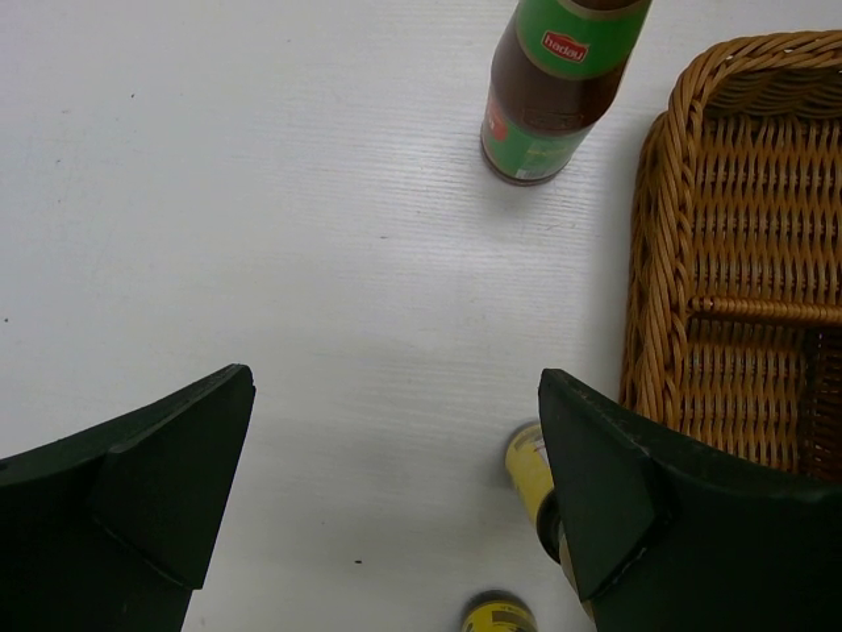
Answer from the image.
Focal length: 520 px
**teleop check: sideways distance from claw to the small brown bottle at pixel (562,53)? Use a full sentence.**
The left-right offset of the small brown bottle at pixel (562,53) with respect to the end effector is 53 millimetres right.

**In gripper-forward terms, how far away is the wicker tray at pixel (732,362) from the tips? Use a full sentence.**
Ignoring sideways offset, the wicker tray at pixel (732,362) is ahead of the fingertips along the approach axis by 84 millimetres.

**how much to nudge the hand left or right for the wicker tray at pixel (732,362)
Use a full sentence.**
With respect to the gripper tips, the lateral displacement of the wicker tray at pixel (732,362) is 186 millimetres right.

